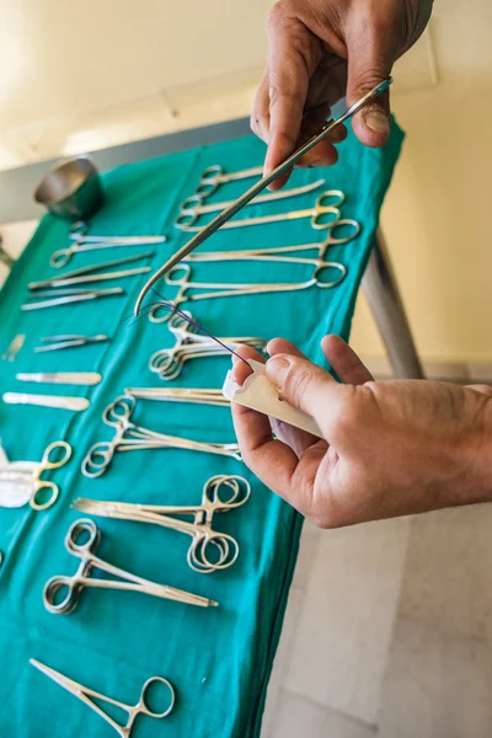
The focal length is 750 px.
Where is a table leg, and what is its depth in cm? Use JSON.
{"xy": [390, 313], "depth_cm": 87.5}
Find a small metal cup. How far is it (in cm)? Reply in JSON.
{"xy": [71, 190], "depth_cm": 91.2}
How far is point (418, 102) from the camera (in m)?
0.83
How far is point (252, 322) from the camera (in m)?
0.73
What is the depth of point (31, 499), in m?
0.69
